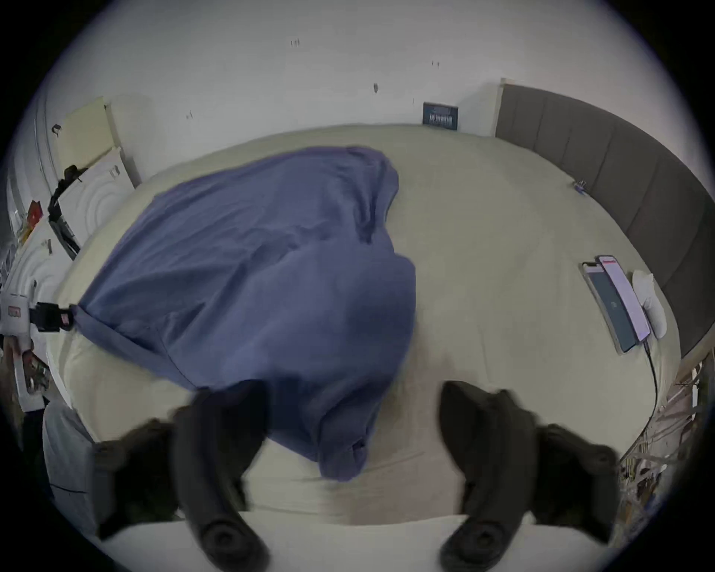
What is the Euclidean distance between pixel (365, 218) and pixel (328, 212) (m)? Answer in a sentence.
The distance from pixel (365, 218) to pixel (328, 212) is 0.077 m.
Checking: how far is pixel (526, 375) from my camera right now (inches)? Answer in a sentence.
From the lens, pixel (526, 375) is about 4.9 in away.
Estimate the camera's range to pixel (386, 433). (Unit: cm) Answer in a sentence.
From where the picture was taken, pixel (386, 433) is about 11.4 cm away.
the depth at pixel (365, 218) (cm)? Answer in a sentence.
The depth of pixel (365, 218) is 23.4 cm.
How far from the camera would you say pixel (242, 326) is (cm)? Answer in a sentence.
The distance from the camera to pixel (242, 326) is 19.8 cm.
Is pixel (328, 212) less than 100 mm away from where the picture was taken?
no
